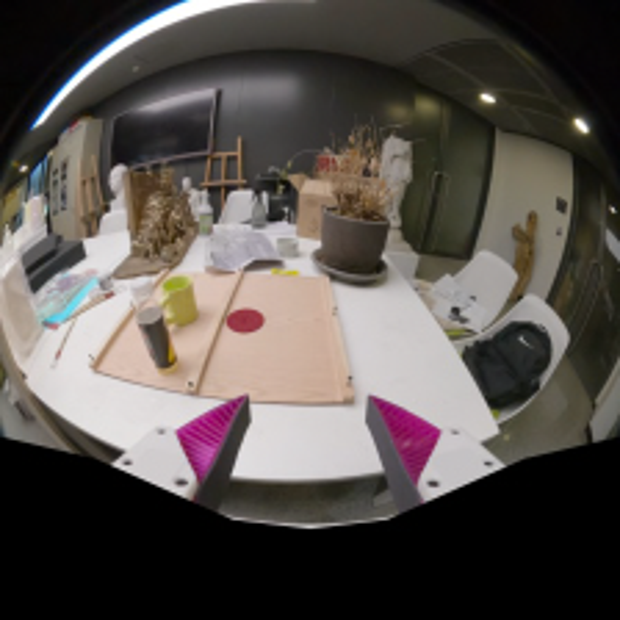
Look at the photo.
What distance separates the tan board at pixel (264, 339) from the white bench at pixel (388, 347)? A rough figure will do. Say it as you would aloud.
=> twenty-eight centimetres
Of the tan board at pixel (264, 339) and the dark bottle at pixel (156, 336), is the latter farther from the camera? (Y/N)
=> N
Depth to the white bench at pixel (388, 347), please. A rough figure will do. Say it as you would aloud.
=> fifty-three centimetres
